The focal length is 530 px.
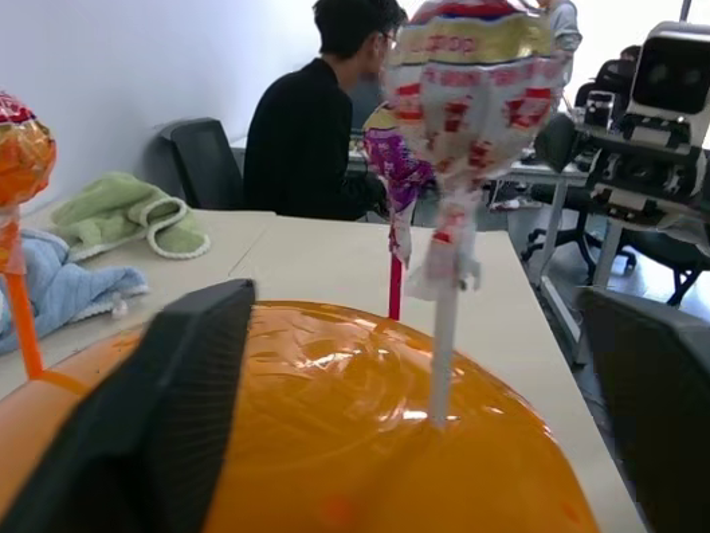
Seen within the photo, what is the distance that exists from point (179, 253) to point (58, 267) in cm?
18.0

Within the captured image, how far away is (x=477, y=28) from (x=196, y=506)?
0.132m

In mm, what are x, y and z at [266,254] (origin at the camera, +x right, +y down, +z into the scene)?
(-121, -17, 733)

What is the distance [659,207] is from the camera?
310 mm

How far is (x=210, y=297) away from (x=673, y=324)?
0.071 m

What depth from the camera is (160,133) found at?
1172 mm

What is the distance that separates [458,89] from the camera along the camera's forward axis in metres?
0.144

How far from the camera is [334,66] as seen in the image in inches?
49.91

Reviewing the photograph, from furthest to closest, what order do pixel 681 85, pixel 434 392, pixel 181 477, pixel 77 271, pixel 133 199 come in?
pixel 133 199, pixel 77 271, pixel 681 85, pixel 434 392, pixel 181 477

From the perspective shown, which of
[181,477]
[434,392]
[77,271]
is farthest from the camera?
[77,271]

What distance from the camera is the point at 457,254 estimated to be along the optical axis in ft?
0.500

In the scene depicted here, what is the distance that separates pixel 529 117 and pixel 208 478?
0.122 m

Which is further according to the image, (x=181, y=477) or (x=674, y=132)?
(x=674, y=132)

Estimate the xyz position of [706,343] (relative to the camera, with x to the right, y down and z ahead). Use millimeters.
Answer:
(47, 10, 69)

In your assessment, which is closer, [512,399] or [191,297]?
[191,297]

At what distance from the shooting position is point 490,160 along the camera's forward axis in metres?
0.151

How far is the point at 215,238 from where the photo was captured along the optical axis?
30.34 inches

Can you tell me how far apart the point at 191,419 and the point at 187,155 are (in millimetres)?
1206

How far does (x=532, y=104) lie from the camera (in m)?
0.145

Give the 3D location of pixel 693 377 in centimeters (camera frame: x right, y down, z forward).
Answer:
(4.4, 1.4, 6.6)

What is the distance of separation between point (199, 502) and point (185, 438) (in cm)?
1.1

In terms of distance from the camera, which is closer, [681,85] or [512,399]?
[512,399]

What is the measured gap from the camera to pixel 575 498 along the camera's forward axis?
142 millimetres
